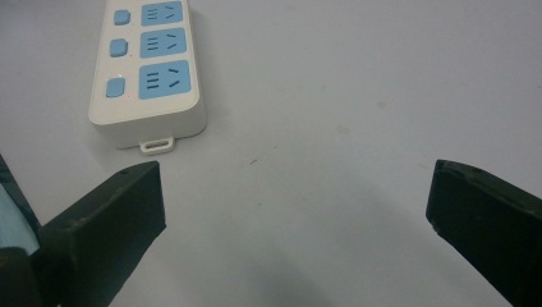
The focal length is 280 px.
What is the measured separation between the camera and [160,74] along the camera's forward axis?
193 millimetres

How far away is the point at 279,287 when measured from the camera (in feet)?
0.483

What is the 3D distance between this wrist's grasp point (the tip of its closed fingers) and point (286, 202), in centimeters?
6.6

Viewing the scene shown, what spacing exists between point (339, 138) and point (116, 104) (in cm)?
15.2

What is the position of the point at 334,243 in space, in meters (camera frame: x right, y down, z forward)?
(0.037, 0.052, 0.160)

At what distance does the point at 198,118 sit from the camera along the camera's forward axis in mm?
189

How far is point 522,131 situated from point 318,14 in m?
0.204

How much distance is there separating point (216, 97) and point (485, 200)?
0.189 metres

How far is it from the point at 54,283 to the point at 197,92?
0.145 meters

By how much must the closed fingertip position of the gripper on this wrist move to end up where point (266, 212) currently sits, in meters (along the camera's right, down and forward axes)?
(-0.011, 0.030, 0.057)

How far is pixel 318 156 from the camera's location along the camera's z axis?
192 millimetres

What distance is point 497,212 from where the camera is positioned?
6.8cm

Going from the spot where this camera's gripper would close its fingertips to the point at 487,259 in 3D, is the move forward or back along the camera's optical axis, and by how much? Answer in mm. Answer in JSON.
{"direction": "back", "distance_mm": 40}

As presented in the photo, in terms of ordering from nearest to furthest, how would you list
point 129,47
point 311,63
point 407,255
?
point 407,255
point 129,47
point 311,63

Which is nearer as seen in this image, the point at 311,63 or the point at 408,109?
the point at 408,109

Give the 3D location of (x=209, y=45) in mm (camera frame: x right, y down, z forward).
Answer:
(-57, -100, 258)

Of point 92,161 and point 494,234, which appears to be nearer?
point 494,234

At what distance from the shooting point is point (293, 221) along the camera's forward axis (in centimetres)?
16.7

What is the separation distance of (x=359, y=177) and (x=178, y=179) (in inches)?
4.70

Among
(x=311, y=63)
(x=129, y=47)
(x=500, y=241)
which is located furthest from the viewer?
(x=311, y=63)

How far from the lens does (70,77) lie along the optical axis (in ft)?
0.768

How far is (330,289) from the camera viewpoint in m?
0.146

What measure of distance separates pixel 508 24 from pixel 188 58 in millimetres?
317

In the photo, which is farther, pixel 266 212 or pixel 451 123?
pixel 451 123

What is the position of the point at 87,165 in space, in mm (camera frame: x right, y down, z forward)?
(-124, 9, 187)

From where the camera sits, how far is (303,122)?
20.9 cm

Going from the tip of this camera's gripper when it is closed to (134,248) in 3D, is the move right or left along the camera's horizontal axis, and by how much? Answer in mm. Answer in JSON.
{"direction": "left", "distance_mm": 46}
